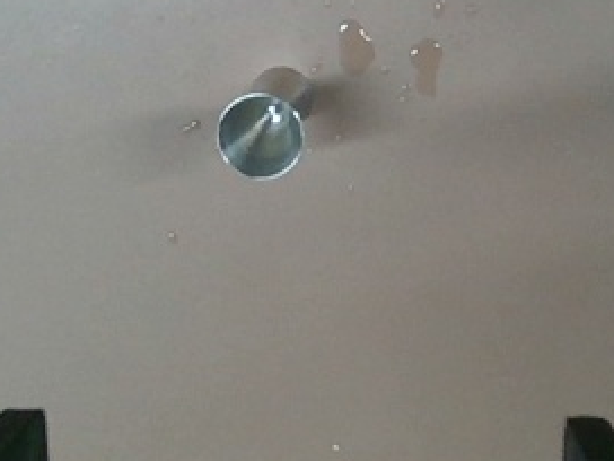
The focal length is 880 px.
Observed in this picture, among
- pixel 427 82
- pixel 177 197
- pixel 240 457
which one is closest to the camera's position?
pixel 427 82

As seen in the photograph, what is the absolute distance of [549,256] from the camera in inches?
24.11

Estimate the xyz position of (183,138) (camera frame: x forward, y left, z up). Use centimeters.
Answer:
(60.1, 8.3, 6.3)

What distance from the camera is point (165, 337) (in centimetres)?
65.1

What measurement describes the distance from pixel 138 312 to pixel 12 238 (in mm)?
103

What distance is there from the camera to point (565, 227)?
60.5 centimetres

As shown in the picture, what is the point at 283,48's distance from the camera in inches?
22.67

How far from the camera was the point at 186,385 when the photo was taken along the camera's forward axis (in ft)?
2.174

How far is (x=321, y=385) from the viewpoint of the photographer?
0.656m

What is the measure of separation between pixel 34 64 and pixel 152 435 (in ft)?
0.933

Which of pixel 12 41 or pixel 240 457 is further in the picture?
pixel 240 457

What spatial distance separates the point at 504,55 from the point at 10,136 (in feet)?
1.117

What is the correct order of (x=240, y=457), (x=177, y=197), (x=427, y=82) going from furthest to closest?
(x=240, y=457)
(x=177, y=197)
(x=427, y=82)

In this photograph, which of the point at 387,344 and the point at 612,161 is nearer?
the point at 612,161

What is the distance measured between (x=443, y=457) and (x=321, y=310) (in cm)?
14.8

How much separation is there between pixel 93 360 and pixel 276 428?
14.3 centimetres

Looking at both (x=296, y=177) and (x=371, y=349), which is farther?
(x=371, y=349)

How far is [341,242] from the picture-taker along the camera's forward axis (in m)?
0.619

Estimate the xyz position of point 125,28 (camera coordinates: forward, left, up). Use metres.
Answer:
(0.578, 0.120, 0.134)

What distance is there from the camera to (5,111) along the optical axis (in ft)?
1.977

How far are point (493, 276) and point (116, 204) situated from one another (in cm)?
26.9

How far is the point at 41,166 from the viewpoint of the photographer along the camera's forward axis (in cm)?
61.4

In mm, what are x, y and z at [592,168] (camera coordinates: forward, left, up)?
(589, -196, 42)
